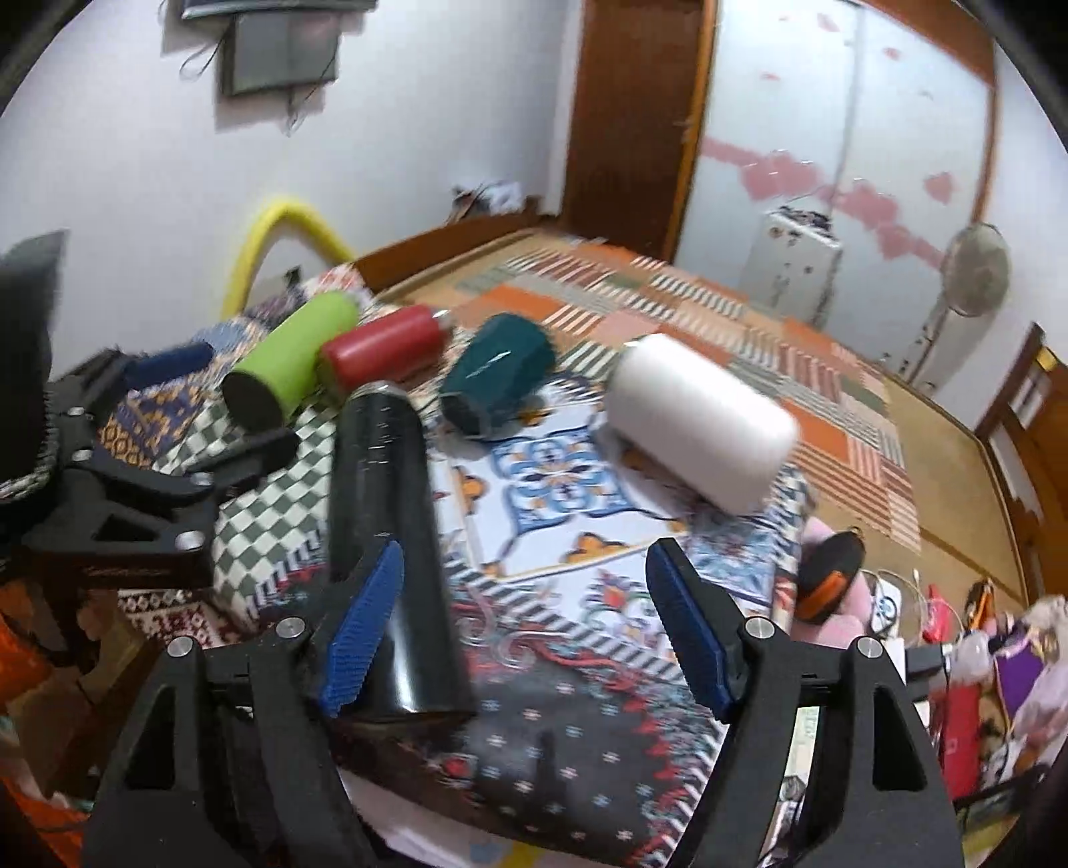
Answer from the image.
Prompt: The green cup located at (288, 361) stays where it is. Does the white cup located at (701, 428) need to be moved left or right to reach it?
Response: left

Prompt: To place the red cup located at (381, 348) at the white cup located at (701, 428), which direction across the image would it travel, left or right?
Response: right

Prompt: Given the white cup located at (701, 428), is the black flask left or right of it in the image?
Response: left

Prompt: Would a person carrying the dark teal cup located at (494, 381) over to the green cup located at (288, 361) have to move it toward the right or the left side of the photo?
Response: left

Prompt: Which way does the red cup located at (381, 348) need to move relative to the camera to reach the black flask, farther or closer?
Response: closer

